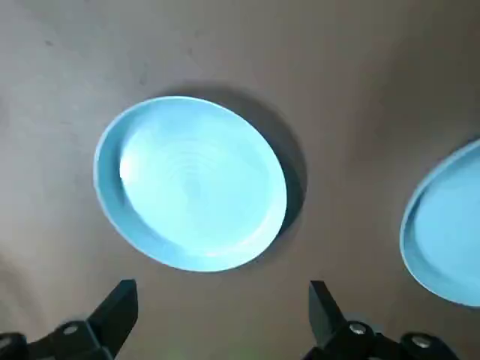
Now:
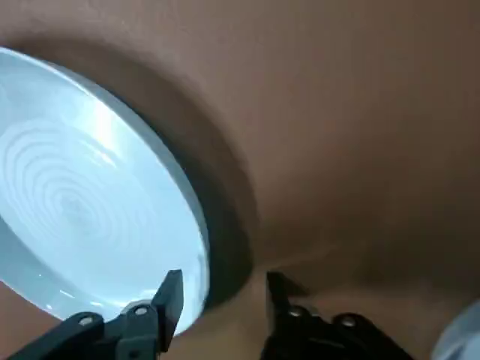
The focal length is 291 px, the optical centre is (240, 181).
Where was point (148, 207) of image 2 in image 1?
[243, 173]
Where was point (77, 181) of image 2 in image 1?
[198, 166]
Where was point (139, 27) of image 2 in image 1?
[248, 80]
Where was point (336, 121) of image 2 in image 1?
[341, 112]
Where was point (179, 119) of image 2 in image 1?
[265, 121]
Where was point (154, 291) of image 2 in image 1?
[240, 232]
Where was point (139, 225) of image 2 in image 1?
[235, 186]
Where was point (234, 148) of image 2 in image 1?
[293, 132]
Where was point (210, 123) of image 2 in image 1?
[281, 121]
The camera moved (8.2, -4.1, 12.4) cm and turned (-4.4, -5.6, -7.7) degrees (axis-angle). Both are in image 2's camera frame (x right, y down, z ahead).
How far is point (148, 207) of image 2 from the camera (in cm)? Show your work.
In image 1: (243, 173)
Lens distortion: small
Corrected for the turn = (243, 173) rotated by (4.4, 5.6, 7.7) degrees = (274, 153)
Disparity in x = 274 - 148 = 126 px
Pixels from centre = 274 - 240 = 34 px
Depth = (focal length · move right - pixels from centre · move ahead) / disparity = (291 · 8.2 - 34 · 12.4) / 126 = (2386.2 - 421.6) / 126 = 1964.6 / 126 = 15.6 cm
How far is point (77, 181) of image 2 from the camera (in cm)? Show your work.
In image 1: (198, 166)
Lens distortion: small
Corrected for the turn = (198, 166) rotated by (4.4, 5.6, 7.7) degrees = (230, 140)
Disparity in x = 230 - 77 = 153 px
Pixels from centre = 230 - 240 = -10 px
Depth = (focal length · move right - pixels from centre · move ahead) / disparity = (291 · 8.2 - (-10) · 12.4) / 153 = (2386.2 - (-124)) / 153 = 2510.2 / 153 = 16.4 cm
